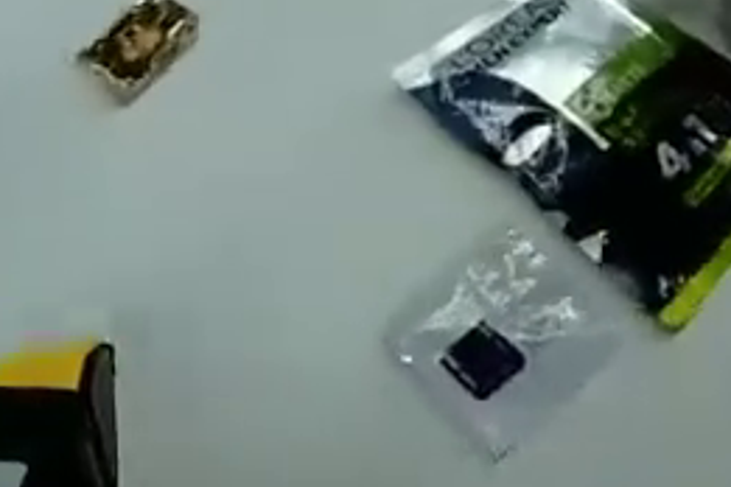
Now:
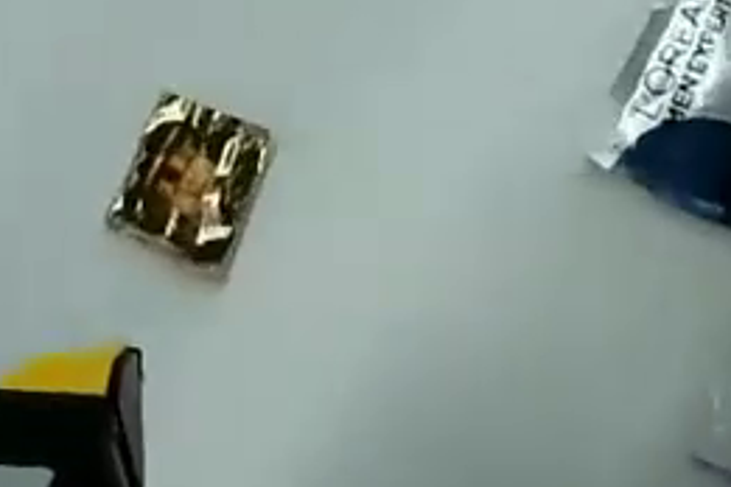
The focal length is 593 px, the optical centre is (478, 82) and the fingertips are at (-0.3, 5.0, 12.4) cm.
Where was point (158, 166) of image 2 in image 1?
[126, 29]
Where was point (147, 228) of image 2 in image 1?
[101, 63]
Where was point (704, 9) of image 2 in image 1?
[544, 6]
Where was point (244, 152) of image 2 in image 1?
[182, 30]
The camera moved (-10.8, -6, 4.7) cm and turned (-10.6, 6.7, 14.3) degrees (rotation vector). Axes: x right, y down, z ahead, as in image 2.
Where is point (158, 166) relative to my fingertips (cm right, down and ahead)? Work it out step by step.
Match in image 1: (126, 29)
Lens distortion: too large to triangulate
Depth ≈ 21.2 cm
Right of the camera ≈ -12.9 cm
Down from the camera ≈ 3.4 cm
Offset = (right, down, depth) - fingertips = (-12.9, 3.4, 21.2) - (-0.3, 5.0, 12.4) = (-12.6, -1.6, 8.8) cm
Between the fingers? no
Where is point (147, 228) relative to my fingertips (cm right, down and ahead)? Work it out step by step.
Match in image 1: (101, 63)
Lens distortion: significant, but it mostly cancels in the depth
With the camera's turn undone = (101, 63) rotated by (10.6, -6.7, -14.3) degrees = (-14, 59)
Shift in y = 59 - 228 = -169 px
Pixels from centre = 59 - 82 = -23 px
Depth = (focal length * move down - pixels from centre * move ahead) / shift = (593 * (-6) - (-23) * 4.7) / (-169) = (-3558 - (-108.1)) / (-169) = -3449.9 / (-169) = 20.4 cm
Right of the camera ≈ -13.2 cm
Down from the camera ≈ 5.8 cm
Offset = (right, down, depth) - fingertips = (-13.2, 5.8, 20.4) - (-0.3, 5.0, 12.4) = (-12.9, 0.8, 8.0) cm
Between the fingers? no
